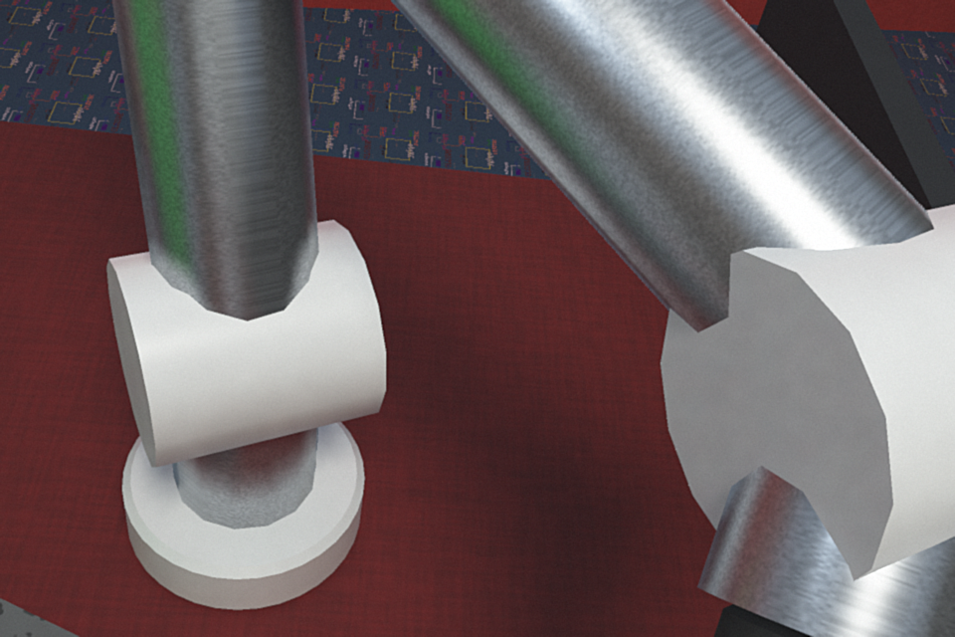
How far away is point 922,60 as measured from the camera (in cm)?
287.6

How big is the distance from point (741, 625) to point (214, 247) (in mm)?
237

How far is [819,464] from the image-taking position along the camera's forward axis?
257 mm

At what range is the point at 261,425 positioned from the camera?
44.2cm

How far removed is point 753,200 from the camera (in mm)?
268

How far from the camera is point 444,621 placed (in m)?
0.53

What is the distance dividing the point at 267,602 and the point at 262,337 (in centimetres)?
15.5

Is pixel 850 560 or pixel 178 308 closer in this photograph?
pixel 850 560

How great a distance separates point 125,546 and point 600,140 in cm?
36.0

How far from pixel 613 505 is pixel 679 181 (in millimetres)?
349

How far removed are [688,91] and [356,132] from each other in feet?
6.81

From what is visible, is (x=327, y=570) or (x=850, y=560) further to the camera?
(x=327, y=570)

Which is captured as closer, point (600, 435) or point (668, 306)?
point (668, 306)

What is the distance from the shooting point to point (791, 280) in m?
0.25

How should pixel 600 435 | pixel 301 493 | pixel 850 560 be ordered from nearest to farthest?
pixel 850 560
pixel 301 493
pixel 600 435

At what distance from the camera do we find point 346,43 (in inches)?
99.74

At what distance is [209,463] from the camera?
1.564ft

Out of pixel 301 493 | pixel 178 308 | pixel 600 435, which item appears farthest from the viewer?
pixel 600 435

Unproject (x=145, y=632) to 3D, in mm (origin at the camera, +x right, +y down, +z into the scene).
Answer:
(-153, 145, 504)

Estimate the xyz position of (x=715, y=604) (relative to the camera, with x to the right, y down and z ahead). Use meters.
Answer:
(0.122, 0.146, 0.558)

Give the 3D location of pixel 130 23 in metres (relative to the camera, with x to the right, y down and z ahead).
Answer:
(-0.120, -0.102, 0.377)

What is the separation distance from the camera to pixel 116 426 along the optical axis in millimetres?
582

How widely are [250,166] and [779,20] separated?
0.41 meters
